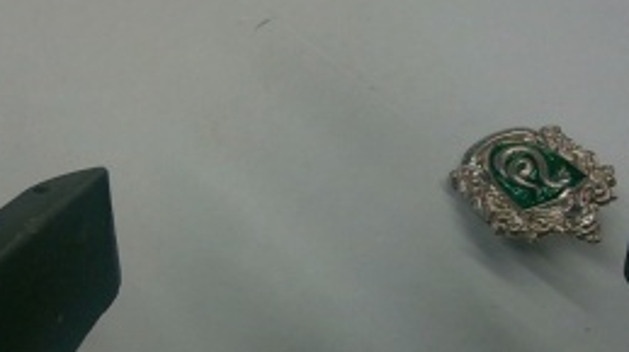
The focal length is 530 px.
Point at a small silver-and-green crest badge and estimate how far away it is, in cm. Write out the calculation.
Pixel: (535, 183)
Opposite edges: (452, 179), (612, 186)
Apparent size = √((612 - 452)² + (186 - 179)²) = 160 px
Real size ≈ 3.7 cm
Distance from the camera = focal length × real size / apparent size = 530 × 3.7 / 160 = 12.3 cm
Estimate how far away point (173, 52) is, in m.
0.17
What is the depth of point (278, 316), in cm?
12.7
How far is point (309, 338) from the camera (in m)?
0.12
